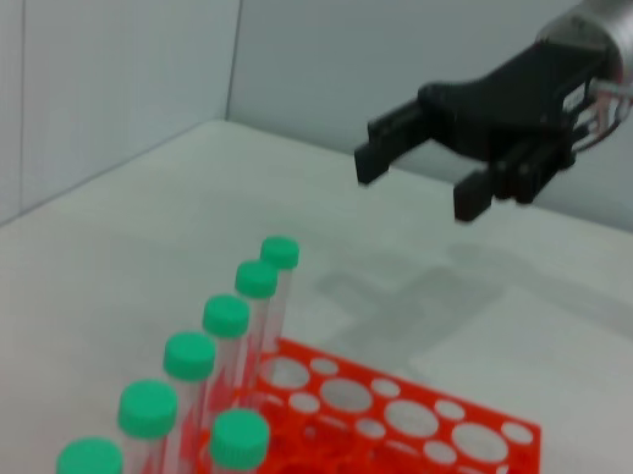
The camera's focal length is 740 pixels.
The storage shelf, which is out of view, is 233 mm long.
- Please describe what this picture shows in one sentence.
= A dark robotic gripper is positioned above a white surface, near a red rack with round holes that holds a row of clear tubes with green caps.
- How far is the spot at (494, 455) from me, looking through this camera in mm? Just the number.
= 466
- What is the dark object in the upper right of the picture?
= A robotic gripper
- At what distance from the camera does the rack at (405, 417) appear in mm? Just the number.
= 479
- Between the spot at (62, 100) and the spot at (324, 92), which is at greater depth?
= spot at (324, 92)
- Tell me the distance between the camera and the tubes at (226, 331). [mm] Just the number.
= 333
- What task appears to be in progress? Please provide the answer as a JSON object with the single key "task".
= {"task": "handling capped tubes in a rack with a gripper"}
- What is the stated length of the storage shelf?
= 233 mm
